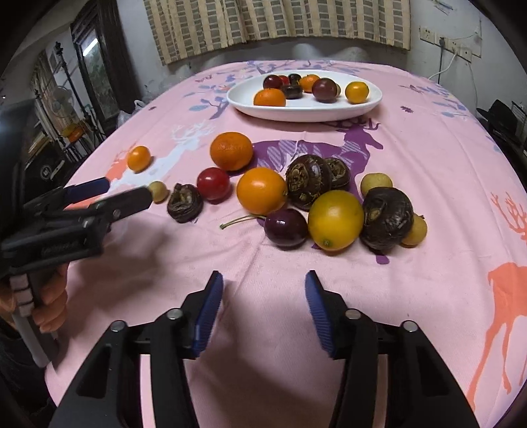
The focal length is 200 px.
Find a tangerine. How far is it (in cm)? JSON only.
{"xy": [231, 150], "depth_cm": 18.2}
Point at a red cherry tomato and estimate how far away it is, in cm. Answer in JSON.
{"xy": [213, 183], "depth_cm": 16.7}
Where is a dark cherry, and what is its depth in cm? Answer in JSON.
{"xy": [286, 228], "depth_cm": 12.9}
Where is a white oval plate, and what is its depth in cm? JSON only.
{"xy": [307, 110], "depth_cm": 20.0}
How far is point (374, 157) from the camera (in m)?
0.186
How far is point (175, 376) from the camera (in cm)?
4.4
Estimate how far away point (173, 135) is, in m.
0.292
